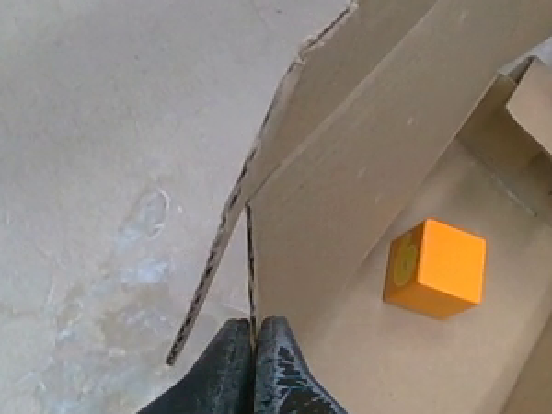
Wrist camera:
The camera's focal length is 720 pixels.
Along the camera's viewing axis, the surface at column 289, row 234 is 168mm out.
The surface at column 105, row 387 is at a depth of 245mm.
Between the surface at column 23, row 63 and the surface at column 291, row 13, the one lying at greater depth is the surface at column 291, row 13.
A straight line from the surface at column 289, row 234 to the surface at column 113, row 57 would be 157mm long.
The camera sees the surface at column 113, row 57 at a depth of 292mm.
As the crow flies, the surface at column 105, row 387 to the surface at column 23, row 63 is 127mm.
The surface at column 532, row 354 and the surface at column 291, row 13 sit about 189mm from each other.
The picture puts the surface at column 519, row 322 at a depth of 318mm.
